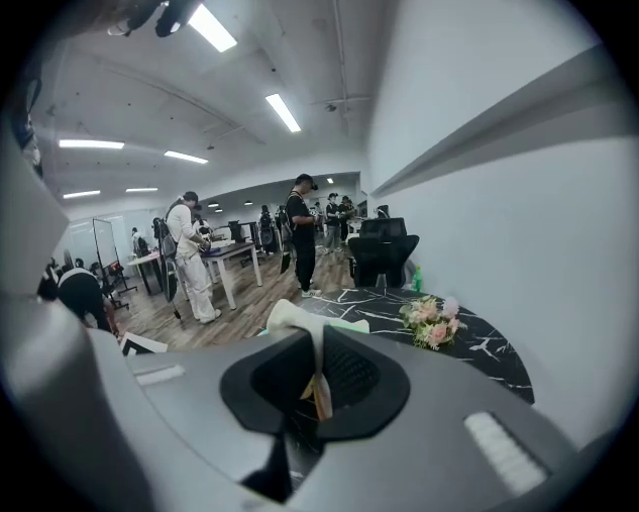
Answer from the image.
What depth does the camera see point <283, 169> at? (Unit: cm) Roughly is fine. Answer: Approximately 379 cm.
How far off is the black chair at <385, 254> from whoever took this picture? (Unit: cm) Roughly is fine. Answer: I'd estimate 111 cm.
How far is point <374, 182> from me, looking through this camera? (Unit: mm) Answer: It's about 2831 mm away.
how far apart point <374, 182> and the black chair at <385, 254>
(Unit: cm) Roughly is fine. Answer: About 237 cm apart.
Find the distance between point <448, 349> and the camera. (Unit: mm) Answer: Roughly 295 mm from the viewpoint.
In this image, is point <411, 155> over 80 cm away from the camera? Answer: yes
